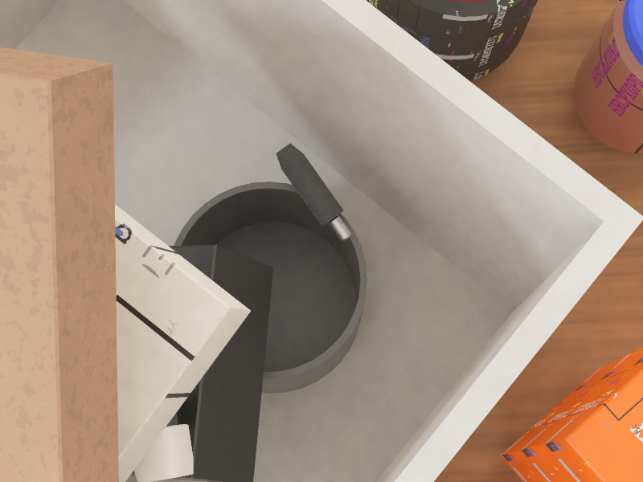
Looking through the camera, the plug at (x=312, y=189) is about 573 millimetres away.
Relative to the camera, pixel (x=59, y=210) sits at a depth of 369 millimetres.
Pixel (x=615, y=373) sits 548 millimetres from the camera.
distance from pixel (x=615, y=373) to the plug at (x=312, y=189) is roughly 149 millimetres
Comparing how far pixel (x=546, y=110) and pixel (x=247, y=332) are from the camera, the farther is pixel (x=546, y=110).
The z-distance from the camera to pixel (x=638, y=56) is 567 millimetres.
